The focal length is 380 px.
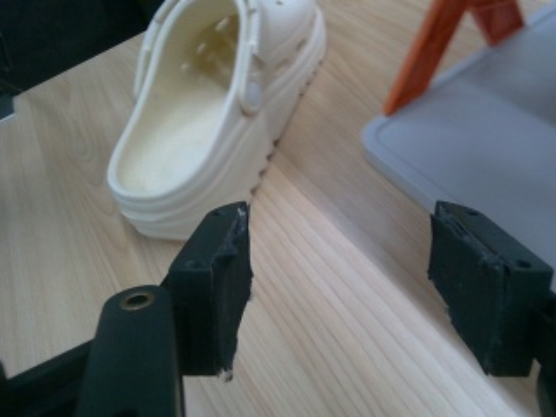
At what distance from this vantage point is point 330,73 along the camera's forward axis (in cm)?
32.7

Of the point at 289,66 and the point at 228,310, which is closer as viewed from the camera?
the point at 228,310

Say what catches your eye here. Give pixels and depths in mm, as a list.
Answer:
- grey bottom plate (551, 131): 223 mm

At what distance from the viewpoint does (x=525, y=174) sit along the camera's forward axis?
0.21 meters

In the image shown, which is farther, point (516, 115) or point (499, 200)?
point (516, 115)

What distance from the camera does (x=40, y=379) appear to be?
0.206 feet

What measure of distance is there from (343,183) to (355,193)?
1.3 centimetres

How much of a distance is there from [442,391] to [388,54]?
26.9 centimetres

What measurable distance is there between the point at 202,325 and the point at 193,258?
1.3 cm

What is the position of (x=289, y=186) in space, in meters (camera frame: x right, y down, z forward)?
(0.008, -0.015, 0.264)

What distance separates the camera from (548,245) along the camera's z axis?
7.22 inches

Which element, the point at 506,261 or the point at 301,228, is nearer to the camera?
the point at 506,261

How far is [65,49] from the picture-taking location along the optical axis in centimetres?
105.5

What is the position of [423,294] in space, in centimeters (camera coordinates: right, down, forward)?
(7.7, 4.6, 19.5)

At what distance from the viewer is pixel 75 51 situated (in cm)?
107.2

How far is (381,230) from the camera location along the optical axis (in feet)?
0.74

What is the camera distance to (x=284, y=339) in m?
0.20

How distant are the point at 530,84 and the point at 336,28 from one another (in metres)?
0.19
